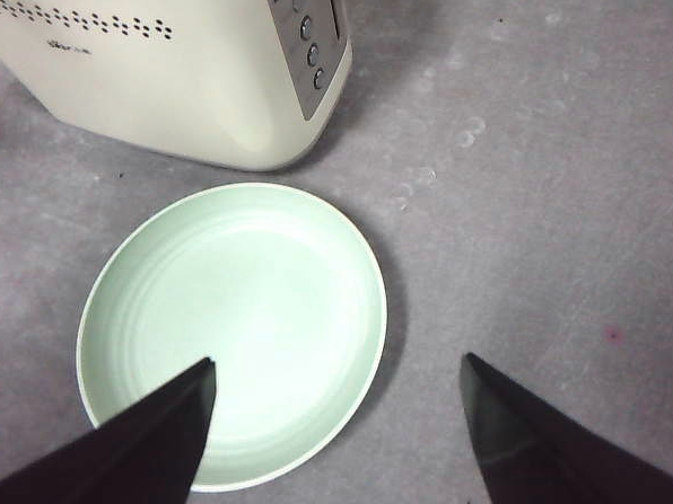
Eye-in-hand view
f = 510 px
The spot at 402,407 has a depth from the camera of 30.8cm.
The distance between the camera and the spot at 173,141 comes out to 37.2cm.
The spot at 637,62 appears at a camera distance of 39.4cm.
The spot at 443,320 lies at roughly 32.7cm from the camera.
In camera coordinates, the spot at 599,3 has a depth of 42.6cm.
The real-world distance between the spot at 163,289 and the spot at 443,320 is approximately 19.5cm.
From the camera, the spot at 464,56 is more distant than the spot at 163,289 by 6.2cm.
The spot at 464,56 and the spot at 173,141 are 24.4cm apart.
